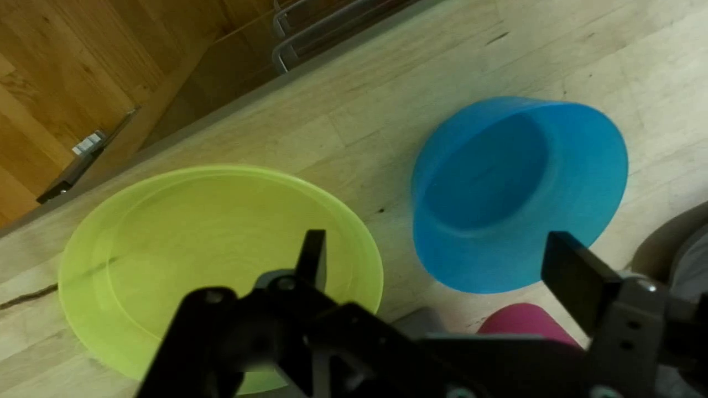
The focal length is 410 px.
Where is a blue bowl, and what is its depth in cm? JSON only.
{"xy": [520, 173], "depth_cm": 25.9}
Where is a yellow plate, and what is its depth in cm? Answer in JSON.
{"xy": [200, 228], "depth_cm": 23.9}
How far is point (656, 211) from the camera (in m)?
0.302
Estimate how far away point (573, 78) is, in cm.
23.3
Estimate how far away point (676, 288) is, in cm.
31.4
